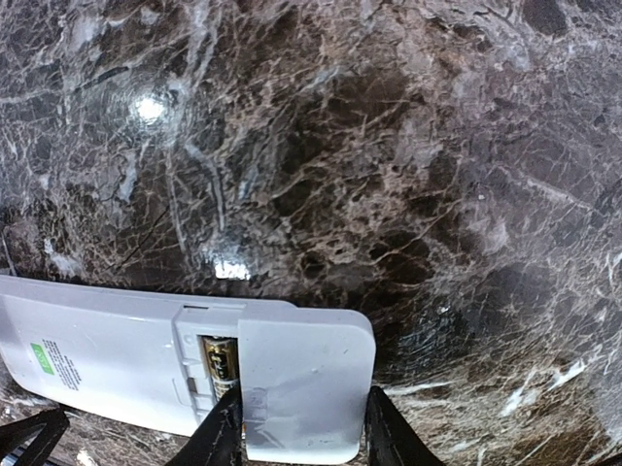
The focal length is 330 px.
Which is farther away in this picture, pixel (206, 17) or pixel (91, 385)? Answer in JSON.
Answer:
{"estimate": "pixel (91, 385)"}
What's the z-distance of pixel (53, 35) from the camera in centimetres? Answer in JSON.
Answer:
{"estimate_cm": 7.3}
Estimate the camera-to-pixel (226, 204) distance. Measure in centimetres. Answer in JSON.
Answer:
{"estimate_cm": 8.8}
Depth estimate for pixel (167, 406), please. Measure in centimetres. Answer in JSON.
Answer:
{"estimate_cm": 9.5}
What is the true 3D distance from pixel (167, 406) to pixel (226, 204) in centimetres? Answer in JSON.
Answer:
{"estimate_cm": 7.0}
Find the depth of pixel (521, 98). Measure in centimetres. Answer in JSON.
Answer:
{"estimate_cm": 7.1}
